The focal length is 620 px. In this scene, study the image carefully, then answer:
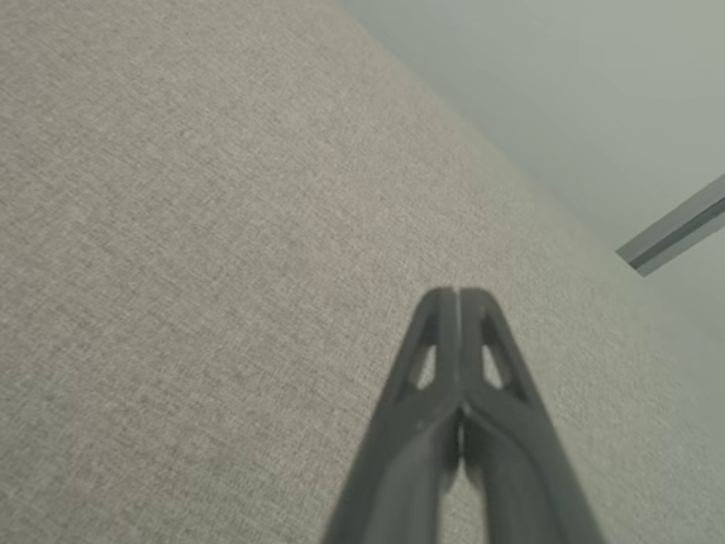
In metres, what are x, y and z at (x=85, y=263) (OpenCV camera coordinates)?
(-0.082, -0.003, 0.204)

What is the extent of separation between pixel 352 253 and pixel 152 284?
8.6 centimetres

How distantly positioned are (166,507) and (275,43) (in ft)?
0.775

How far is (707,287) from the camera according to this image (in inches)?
30.77

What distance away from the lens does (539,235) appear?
384 mm

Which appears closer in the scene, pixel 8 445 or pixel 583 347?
pixel 8 445

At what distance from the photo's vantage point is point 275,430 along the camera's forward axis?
207 millimetres

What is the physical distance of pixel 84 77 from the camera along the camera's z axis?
244 millimetres

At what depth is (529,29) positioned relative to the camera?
648 millimetres

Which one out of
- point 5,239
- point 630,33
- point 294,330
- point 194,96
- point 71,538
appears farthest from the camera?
point 630,33

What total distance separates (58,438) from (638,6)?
2.088ft

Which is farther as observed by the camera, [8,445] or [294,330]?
[294,330]

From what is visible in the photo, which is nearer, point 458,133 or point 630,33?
point 458,133

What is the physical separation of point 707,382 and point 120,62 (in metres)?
0.407

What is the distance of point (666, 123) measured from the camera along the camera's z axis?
661mm

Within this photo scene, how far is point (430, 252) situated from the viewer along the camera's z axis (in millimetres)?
301

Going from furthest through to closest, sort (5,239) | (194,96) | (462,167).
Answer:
1. (462,167)
2. (194,96)
3. (5,239)

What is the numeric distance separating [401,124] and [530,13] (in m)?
0.371

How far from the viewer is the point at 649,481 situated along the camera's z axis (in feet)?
0.984

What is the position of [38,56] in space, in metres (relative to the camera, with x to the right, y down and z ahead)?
(-0.115, -0.078, 0.238)

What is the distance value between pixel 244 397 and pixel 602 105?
604 mm

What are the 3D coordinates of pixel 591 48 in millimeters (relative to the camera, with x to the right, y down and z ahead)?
(248, -243, 638)

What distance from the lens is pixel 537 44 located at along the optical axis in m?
0.656
